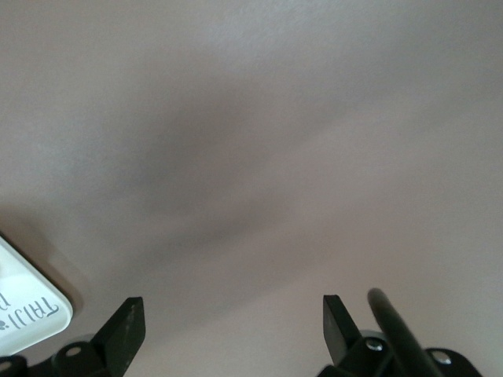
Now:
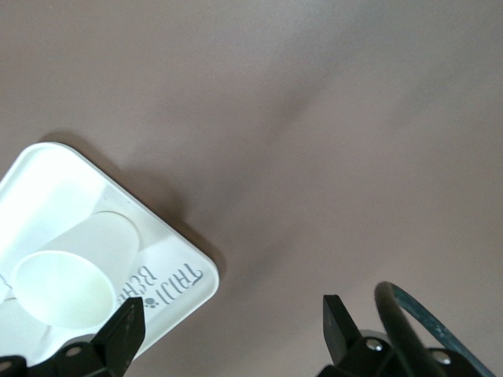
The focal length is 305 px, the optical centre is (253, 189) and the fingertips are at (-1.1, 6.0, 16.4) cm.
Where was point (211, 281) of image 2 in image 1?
[64, 316]
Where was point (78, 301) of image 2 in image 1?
out of view
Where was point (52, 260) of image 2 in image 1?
out of view
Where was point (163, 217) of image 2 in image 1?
[25, 254]
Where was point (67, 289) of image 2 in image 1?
out of view
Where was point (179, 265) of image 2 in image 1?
[36, 297]
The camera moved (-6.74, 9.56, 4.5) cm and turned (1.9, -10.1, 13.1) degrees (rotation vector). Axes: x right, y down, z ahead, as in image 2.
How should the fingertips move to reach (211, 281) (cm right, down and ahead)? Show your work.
Same point in image 1: (64, 316)
Lens distortion: small
Without the rotation = (64, 316) rotated by (-1.9, 10.1, -13.1) degrees = (160, 349)
Disparity in y = 349 - 281 = 68 px
Pixels from centre = 349 - 189 = 160 px
Depth = (focal length × move down - pixels from centre × move ahead) / disparity = (305 × 9.56 - 160 × 4.5) / 68 = (2915.8 - 720) / 68 = 2195.8 / 68 = 32.3 cm
Right of the camera = (x - centre x) × depth / focal length = (211 - 253) × 32.3 / 305 = -4.4 cm
Down from the camera = (y - centre y) × depth / focal length = (281 - 189) × 32.3 / 305 = 9.7 cm
From the fingertips = (right, down, depth) - fingertips = (-4.4, 9.7, 32.3) - (-1.1, 6.0, 16.4) = (-3.3, 3.7, 15.9) cm
Between the fingers? no
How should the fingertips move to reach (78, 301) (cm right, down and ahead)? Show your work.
Same point in image 1: out of view, so can't triangulate
Depth ≈ 25.7 cm
Right of the camera ≈ -14.9 cm
Down from the camera ≈ 9.6 cm
From the fingertips = (right, down, depth) - fingertips = (-14.9, 9.6, 25.7) - (-1.1, 6.0, 16.4) = (-13.8, 3.6, 9.3) cm
Between the fingers? no
